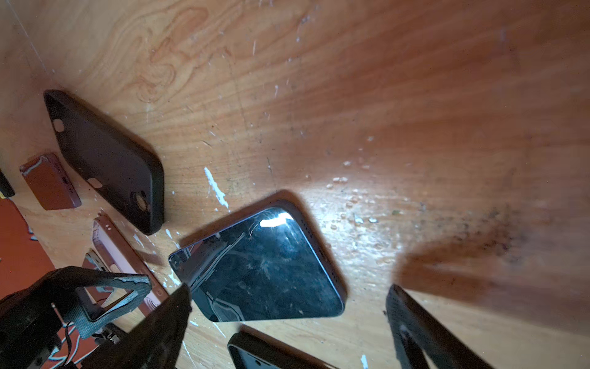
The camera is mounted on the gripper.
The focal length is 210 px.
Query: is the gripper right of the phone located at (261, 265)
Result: yes
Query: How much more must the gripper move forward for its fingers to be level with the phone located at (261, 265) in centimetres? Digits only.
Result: 3.2
